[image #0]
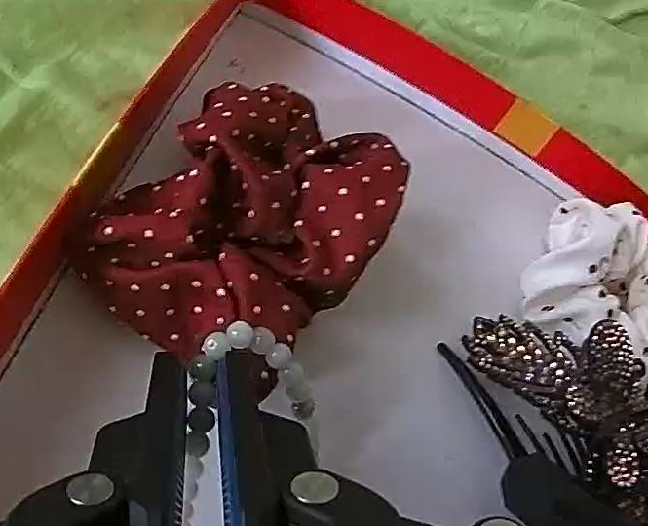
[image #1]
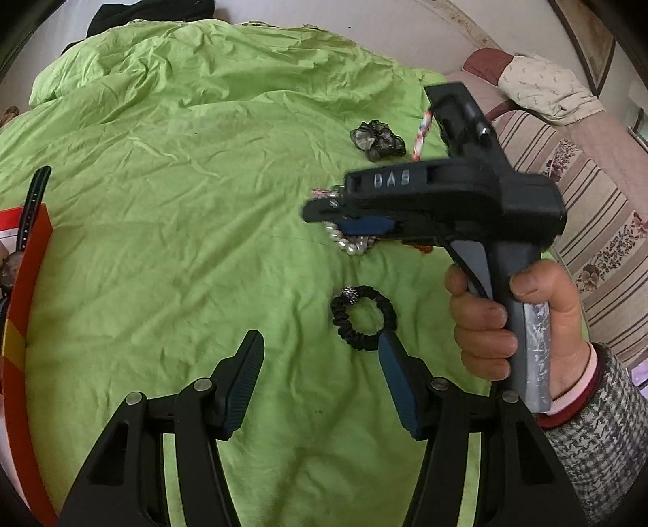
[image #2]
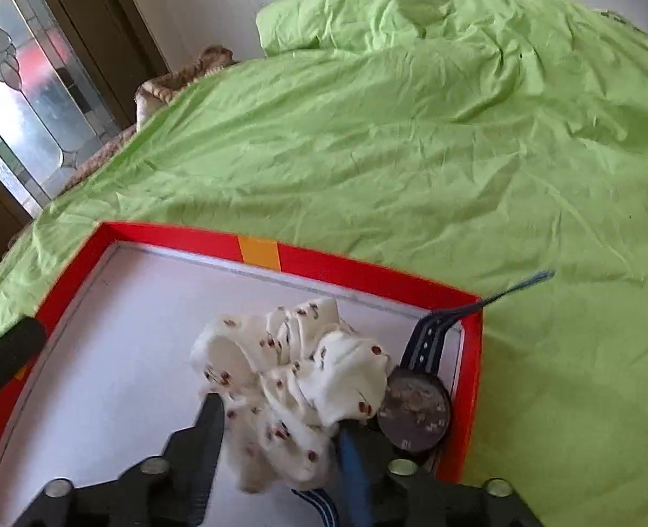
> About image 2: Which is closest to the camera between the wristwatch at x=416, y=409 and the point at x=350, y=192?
Of the wristwatch at x=416, y=409 and the point at x=350, y=192, the shallower in depth is the wristwatch at x=416, y=409.
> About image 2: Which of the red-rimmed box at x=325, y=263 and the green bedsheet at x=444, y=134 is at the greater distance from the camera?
When the red-rimmed box at x=325, y=263 and the green bedsheet at x=444, y=134 are compared by camera distance, the farther is the green bedsheet.
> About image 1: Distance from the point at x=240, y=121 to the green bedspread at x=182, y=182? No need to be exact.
The real-world distance between the green bedspread at x=182, y=182 and the point at x=240, y=121 is approximately 174 millimetres.
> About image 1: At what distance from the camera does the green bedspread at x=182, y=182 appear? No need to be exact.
The green bedspread at x=182, y=182 is at a depth of 202 millimetres.
